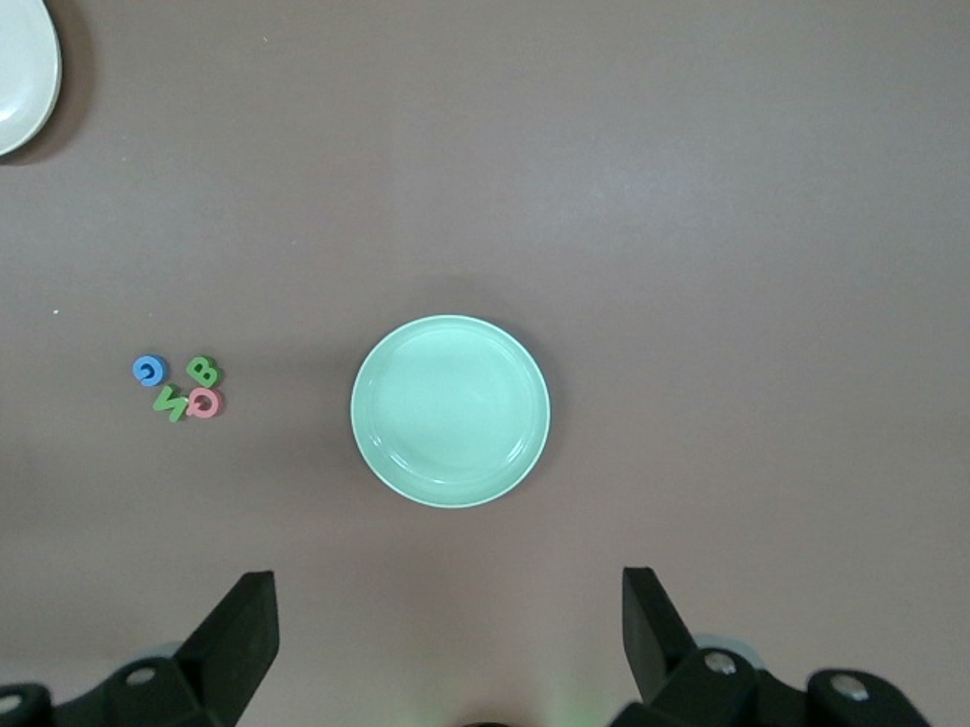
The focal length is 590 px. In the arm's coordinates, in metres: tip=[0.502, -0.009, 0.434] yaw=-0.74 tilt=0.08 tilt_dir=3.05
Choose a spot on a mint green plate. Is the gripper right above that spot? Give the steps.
Mint green plate: pixel (449, 402)
Spot straight below the gripper: (500, 355)
Offset right in the image ≈ -0.053 m
Offset up in the image ≈ -0.049 m
Image right, in the arm's axes = (cos(yaw), sin(yaw)) = (cos(-0.74), sin(-0.74)) = (0.738, -0.674)
Image up, in the arm's axes = (-sin(yaw), cos(yaw)) = (0.674, 0.738)
Move = offset right × image right + offset up × image up = -0.053 × (0.738, -0.674) + (-0.049) × (0.674, 0.738) = (-0.072, 0.000) m
Target = tip + move = (0.502, -0.009) + (-0.072, 0.000) = (0.430, -0.009) m
Distance to move = √((-0.072)² + 0.000²) = 0.072 m
Lined up (within 0.02 m)? 0.072 ≥ 0.02, so no
